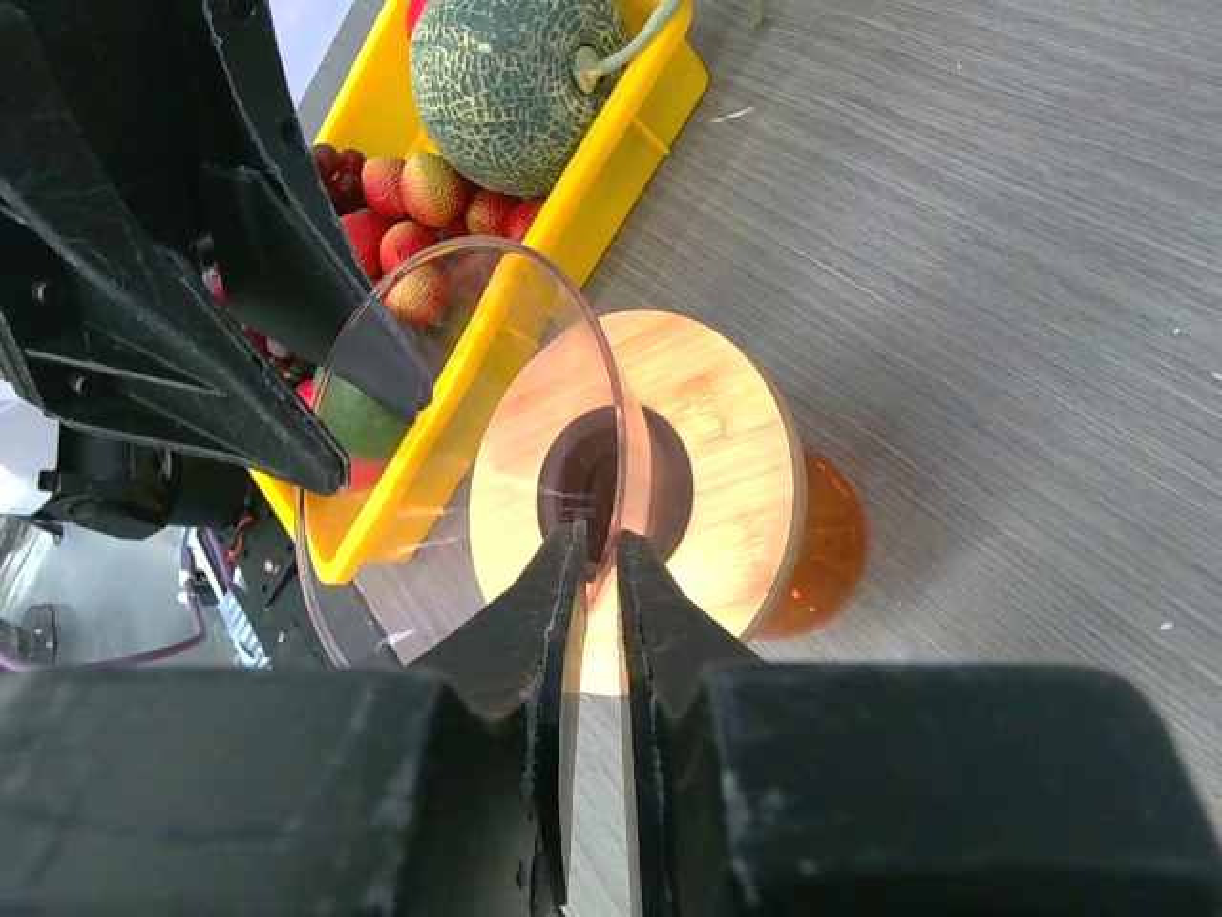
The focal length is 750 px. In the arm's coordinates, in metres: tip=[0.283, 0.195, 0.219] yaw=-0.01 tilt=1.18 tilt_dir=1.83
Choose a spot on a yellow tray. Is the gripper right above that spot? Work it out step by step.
Yellow tray: pixel (655, 96)
Spot straight below the gripper: (741, 571)
Offset right in the image ≈ -0.081 m
Offset up in the image ≈ 0.253 m
Image right, in the arm's axes = (cos(yaw), sin(yaw)) = (cos(-0.01), sin(-0.01)) = (1.000, -0.010)
Image up, in the arm's axes = (-sin(yaw), cos(yaw)) = (0.010, 1.000)
Move = offset right × image right + offset up × image up = -0.081 × (1.000, -0.010) + 0.253 × (0.010, 1.000) = (-0.078, 0.254) m
Goal = tip + move = (0.283, 0.195) + (-0.078, 0.254) = (0.205, 0.449) m
Length of the move = √((-0.078)² + 0.254²) = 0.266 m
Lined up (within 0.02 m)? 0.266 ≥ 0.02, so no
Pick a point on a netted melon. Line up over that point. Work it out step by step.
Netted melon: pixel (510, 75)
Spot straight below the gripper: (741, 571)
Offset right in the image ≈ -0.121 m
Offset up in the image ≈ 0.239 m
Image right, in the arm's axes = (cos(yaw), sin(yaw)) = (cos(-0.01), sin(-0.01)) = (1.000, -0.010)
Image up, in the arm's axes = (-sin(yaw), cos(yaw)) = (0.010, 1.000)
Move = offset right × image right + offset up × image up = -0.121 × (1.000, -0.010) + 0.239 × (0.010, 1.000) = (-0.119, 0.240) m
Goal = tip + move = (0.283, 0.195) + (-0.119, 0.240) = (0.164, 0.435) m
Length of the move = √((-0.119)² + 0.240²) = 0.268 m
Lined up already (within 0.02 m)? 0.268 ≥ 0.02, so no
